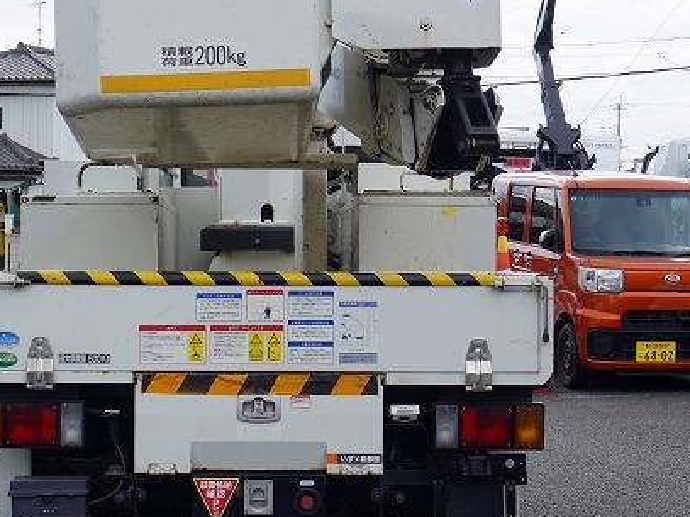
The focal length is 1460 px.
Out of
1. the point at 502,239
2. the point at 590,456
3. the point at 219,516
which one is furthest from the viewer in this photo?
the point at 590,456

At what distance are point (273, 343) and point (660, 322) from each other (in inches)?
393

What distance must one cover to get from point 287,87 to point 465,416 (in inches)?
54.5

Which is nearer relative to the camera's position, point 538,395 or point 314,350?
point 314,350

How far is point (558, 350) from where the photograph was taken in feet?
52.9

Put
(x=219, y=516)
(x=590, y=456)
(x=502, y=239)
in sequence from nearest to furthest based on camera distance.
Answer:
(x=219, y=516) < (x=502, y=239) < (x=590, y=456)

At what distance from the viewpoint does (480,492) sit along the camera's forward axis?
5.48 metres

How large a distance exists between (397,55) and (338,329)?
1226 millimetres

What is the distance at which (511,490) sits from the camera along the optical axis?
555 centimetres

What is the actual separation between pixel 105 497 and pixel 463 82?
2.22 metres

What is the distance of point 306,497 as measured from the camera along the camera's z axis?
5283 mm

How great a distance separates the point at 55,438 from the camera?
17.6 feet

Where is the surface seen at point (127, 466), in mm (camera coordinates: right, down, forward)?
(-816, 784, 5480)

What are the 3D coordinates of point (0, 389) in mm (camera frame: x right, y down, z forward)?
(-1285, 488, 5414)

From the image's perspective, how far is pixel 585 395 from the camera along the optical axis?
47.9 ft

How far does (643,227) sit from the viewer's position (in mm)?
15529

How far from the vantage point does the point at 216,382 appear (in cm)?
537

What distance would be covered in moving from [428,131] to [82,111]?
5.78 feet

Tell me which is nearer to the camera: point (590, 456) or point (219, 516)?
point (219, 516)

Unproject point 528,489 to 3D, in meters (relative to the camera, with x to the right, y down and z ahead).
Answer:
(1.16, 1.47, 9.40)

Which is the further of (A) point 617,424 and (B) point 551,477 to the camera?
(A) point 617,424

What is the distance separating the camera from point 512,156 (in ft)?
104

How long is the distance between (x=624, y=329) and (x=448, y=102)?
8.88 m
